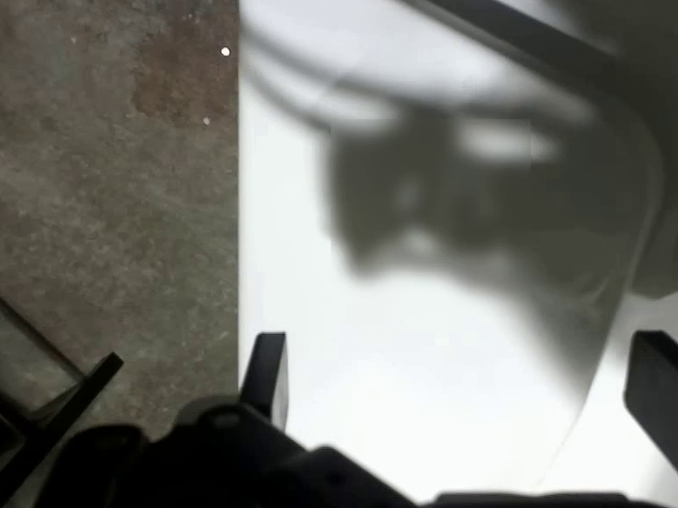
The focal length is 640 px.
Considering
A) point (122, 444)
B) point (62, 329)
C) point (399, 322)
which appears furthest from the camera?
point (62, 329)

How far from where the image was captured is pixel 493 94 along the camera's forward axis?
0.547 feet

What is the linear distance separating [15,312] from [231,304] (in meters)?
0.451

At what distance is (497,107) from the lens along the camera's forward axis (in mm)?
167

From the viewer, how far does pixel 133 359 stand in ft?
4.394

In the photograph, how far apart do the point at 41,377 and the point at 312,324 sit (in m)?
1.335

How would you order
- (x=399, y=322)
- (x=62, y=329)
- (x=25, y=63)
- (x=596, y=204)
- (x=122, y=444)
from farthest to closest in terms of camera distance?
(x=62, y=329)
(x=25, y=63)
(x=399, y=322)
(x=596, y=204)
(x=122, y=444)

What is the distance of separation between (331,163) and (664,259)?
0.098 m

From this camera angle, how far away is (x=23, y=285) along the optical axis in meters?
1.269

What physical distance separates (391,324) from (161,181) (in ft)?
3.275

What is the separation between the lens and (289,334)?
0.238 meters

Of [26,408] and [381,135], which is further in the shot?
[26,408]

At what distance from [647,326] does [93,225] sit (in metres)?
1.152

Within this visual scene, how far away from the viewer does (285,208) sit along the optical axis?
21.4cm

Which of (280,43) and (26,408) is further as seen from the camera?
(26,408)

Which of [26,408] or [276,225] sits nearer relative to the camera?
[276,225]

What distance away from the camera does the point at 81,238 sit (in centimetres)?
120.8

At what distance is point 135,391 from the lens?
4.531 ft

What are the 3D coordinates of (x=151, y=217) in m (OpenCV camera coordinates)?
(-0.345, -0.067, 1.176)

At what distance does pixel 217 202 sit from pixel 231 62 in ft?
0.818

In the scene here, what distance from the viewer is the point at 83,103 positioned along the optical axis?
108.5 centimetres

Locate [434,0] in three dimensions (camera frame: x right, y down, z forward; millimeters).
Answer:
(25, -66, 168)

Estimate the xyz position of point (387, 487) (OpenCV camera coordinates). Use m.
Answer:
(0.007, 0.033, 0.088)
